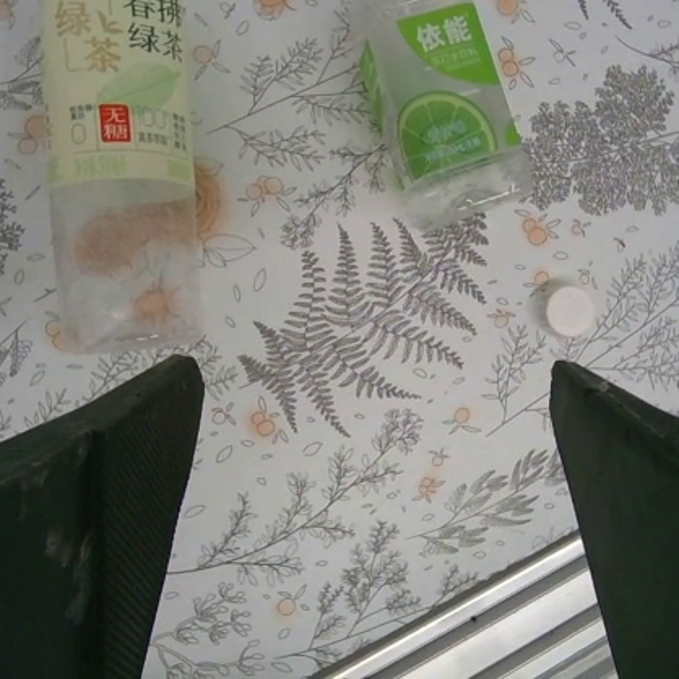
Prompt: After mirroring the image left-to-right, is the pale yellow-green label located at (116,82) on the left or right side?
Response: Right.

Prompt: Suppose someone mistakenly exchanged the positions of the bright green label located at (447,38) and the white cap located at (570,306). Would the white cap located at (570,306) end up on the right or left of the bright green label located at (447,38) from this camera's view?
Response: Left.

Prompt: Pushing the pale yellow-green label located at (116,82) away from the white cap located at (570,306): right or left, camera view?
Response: Left.

